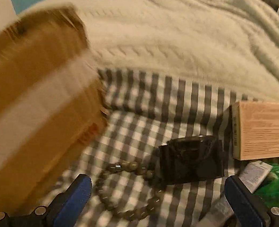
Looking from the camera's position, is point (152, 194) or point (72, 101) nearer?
point (72, 101)

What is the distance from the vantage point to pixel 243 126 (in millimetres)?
165

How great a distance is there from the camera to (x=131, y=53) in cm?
25.5

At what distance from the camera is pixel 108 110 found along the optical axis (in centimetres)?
23.4

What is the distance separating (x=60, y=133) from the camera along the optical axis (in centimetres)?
13.3

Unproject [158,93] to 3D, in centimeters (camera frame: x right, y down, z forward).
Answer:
(2.5, -2.7, 21.7)

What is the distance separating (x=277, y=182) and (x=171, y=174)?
0.413ft

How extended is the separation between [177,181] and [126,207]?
0.199 feet

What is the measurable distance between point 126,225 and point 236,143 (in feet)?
0.508

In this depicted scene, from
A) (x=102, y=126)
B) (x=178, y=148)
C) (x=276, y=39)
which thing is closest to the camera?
(x=178, y=148)

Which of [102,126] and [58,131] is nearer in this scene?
[58,131]

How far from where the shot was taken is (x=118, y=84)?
0.240 metres

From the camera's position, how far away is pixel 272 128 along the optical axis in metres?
0.155

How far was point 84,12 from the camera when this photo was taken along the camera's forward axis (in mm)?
427

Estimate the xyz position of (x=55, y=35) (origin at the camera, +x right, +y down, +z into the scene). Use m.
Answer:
(-0.058, -0.053, 0.093)

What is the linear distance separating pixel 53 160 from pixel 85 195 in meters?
0.061

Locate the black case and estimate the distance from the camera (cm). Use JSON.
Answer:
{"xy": [191, 160], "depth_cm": 15.9}

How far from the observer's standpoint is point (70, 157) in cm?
16.8
